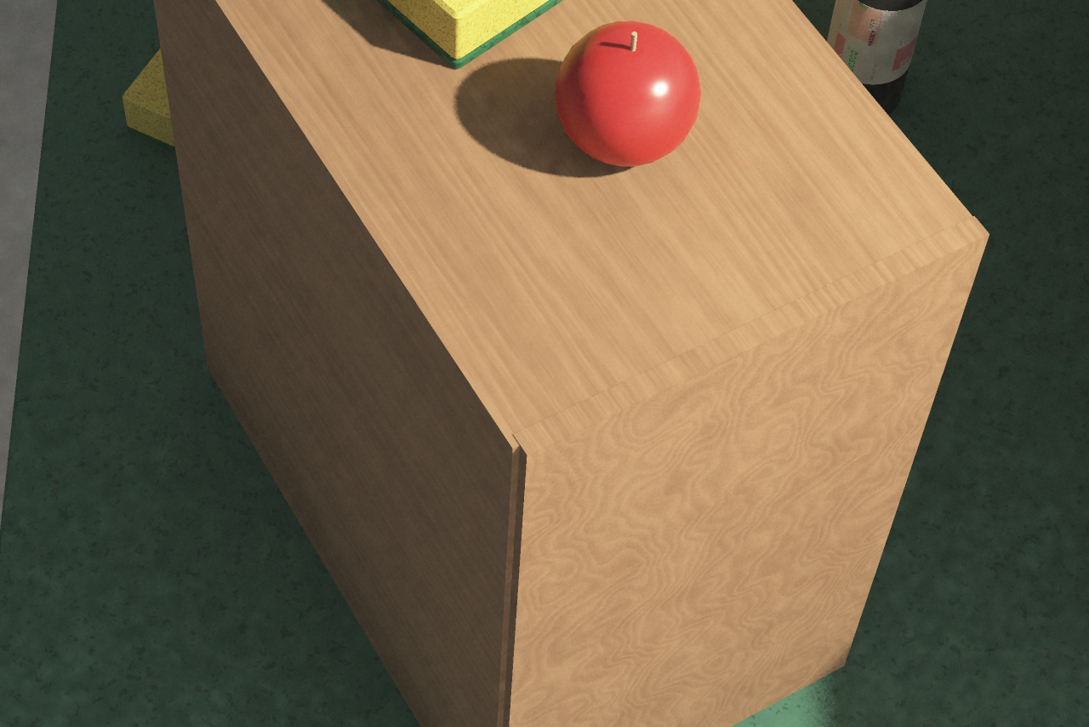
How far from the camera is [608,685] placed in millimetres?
1215

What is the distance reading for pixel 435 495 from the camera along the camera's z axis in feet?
3.638

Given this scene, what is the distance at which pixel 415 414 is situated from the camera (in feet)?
3.541

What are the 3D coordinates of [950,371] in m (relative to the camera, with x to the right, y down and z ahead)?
(0.267, 0.005, 1.520)

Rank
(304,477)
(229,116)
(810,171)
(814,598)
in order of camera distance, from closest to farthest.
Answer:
1. (810,171)
2. (229,116)
3. (814,598)
4. (304,477)

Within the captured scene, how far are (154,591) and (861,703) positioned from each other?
0.433 meters

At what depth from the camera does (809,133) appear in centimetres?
106.2

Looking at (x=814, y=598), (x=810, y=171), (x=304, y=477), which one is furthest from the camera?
(x=304, y=477)

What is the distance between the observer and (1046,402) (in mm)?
1509

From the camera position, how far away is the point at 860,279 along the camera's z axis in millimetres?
1017

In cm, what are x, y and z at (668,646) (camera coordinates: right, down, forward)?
(6.5, 14.9, 121.7)

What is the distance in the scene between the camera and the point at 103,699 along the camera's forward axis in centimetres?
136.6

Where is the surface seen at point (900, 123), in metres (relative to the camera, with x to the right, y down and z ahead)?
(0.252, -0.169, 1.634)

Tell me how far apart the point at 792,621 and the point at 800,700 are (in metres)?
0.112

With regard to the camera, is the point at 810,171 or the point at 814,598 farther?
the point at 814,598

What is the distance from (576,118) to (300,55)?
0.146 meters

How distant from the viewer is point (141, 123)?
1.583 m

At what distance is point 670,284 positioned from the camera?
3.320 ft

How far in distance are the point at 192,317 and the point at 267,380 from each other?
191 mm

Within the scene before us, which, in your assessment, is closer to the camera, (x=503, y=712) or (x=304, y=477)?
(x=503, y=712)

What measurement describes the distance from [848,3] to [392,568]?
0.543 meters

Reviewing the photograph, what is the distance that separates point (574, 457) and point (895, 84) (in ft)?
2.316
